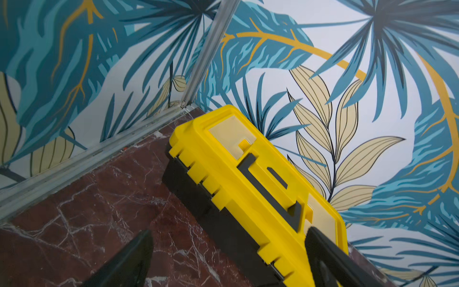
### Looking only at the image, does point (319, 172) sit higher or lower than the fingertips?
Higher.

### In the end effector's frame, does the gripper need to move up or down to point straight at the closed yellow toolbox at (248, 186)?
Down.

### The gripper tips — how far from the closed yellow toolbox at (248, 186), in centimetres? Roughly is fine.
14 cm.

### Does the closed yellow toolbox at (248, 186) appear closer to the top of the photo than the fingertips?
Yes.

